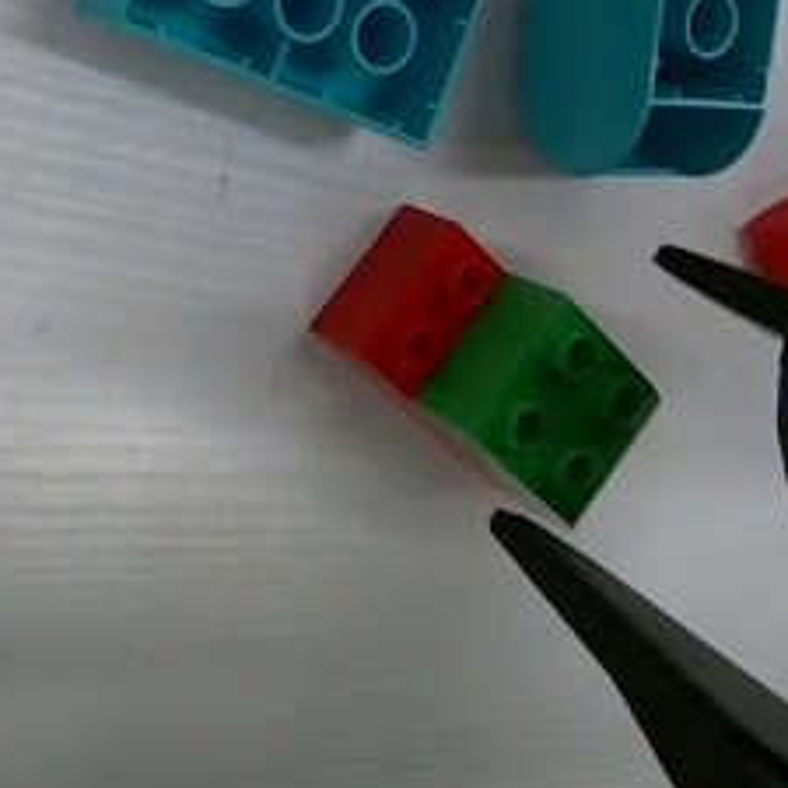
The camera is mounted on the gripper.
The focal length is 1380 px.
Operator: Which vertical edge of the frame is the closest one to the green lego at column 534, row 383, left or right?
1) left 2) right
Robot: 2) right
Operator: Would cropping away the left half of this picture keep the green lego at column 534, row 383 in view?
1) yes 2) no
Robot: 1) yes
